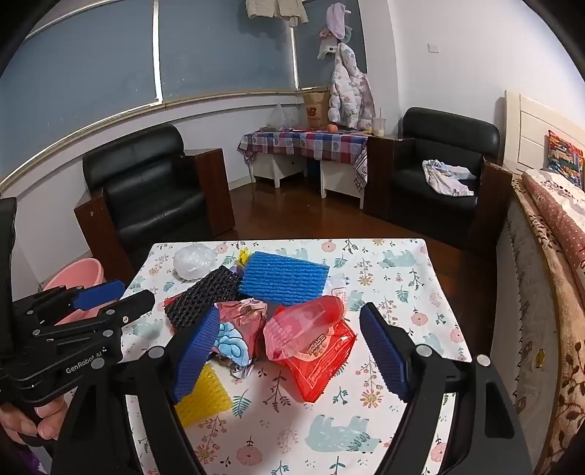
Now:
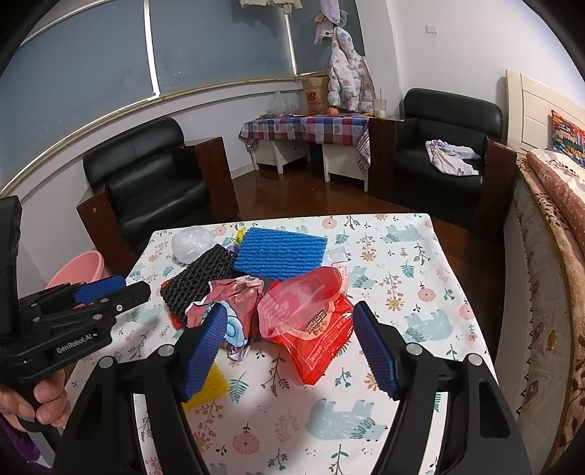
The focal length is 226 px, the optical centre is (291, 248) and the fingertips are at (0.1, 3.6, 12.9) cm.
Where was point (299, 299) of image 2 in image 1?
[301, 323]
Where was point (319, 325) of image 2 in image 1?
[319, 347]
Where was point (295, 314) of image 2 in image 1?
[297, 337]
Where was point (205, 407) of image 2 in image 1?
[209, 422]
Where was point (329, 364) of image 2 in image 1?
[328, 383]
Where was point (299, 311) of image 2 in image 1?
[301, 335]
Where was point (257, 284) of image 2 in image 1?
[261, 306]
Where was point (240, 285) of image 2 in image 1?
[245, 307]
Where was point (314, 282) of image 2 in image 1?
[316, 308]
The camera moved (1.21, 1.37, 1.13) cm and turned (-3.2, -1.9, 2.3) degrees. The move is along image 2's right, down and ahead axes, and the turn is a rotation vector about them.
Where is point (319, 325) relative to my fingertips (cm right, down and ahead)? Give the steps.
Match in image 1: (319, 347)
Lens distortion: small
With the camera's turn undone = (319, 347) rotated by (3.2, 1.9, -2.3) degrees = (330, 331)
Shift in x = 330 − 319 = 11 px
Pixels from centre = 330 − 291 = 39 px
Depth = (focal length × move right − pixels from centre × move ahead) ÷ shift = (226 × 1.21 − 39 × 1.13) ÷ 11 = (273.46 − 44.07) ÷ 11 = 229.39 ÷ 11 = 20.9 cm
Right of the camera ≈ 2.8 cm
Down from the camera ≈ 7.5 cm
From the fingertips = (right, down, depth) − fingertips = (2.8, 7.5, 20.9) − (0.1, 3.6, 12.9) = (2.7, 3.9, 8.0) cm
Would closing now pinch that exact spot? no
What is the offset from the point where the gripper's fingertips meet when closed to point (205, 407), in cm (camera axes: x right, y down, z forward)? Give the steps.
Match in image 1: (209, 422)
Lens distortion: large, but it mostly cancels out here
With the camera's turn undone = (209, 422) rotated by (3.2, 1.9, -2.3) degrees = (227, 404)
Shift in x = 227 − 205 = 22 px
Pixels from centre = 227 − 291 = -64 px
Depth = (focal length × move right − pixels from centre × move ahead) ÷ shift = (226 × 1.21 − (-64) × 1.13) ÷ 22 = (273.46 − (-72.32)) ÷ 22 = 345.78 ÷ 22 = 15.7 cm
Right of the camera ≈ -7.9 cm
Down from the camera ≈ 14.6 cm
From the fingertips = (right, down, depth) − fingertips = (-7.9, 14.6, 15.7) − (0.1, 3.6, 12.9) = (-8.0, 11.0, 2.8) cm
Would closing now pinch that exact spot? no
